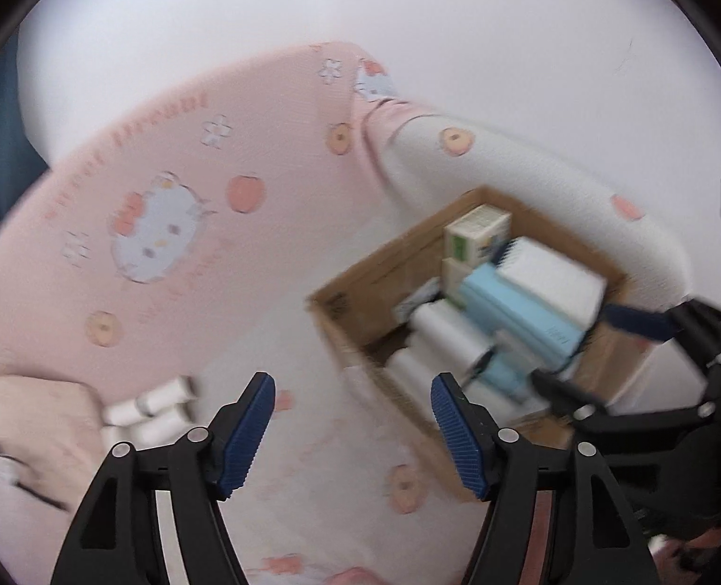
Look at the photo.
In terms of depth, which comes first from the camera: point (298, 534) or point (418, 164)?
Point (298, 534) is closer to the camera.
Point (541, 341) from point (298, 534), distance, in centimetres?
I'd say 39.4 centimetres.
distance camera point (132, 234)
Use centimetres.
Close to 36.5 centimetres.
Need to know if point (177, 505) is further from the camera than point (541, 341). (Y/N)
N
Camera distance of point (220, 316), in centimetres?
48.5 centimetres.
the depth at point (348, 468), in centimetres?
It's about 34.2 centimetres away.
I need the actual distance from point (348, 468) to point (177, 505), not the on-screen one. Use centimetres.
About 35.5 centimetres, straight-line.
